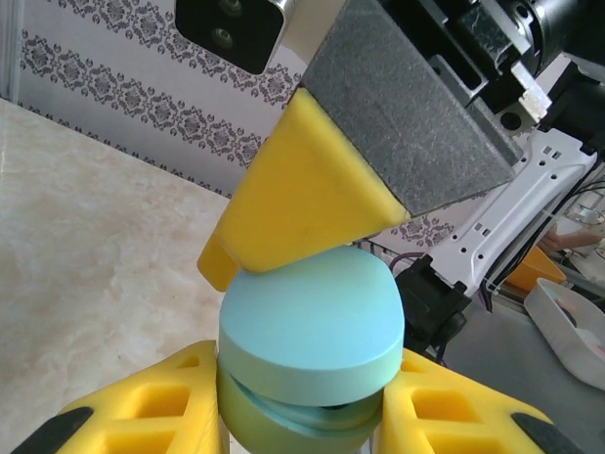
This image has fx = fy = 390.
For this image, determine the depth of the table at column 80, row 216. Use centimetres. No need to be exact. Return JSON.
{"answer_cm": 49}
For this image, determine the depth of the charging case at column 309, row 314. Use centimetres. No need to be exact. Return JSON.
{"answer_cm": 8}
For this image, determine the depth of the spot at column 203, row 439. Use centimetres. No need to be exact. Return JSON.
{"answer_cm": 6}
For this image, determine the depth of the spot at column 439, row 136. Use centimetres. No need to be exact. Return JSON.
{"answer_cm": 8}
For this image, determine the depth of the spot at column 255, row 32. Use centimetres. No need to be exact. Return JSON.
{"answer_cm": 15}
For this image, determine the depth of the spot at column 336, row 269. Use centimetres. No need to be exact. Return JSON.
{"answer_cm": 9}
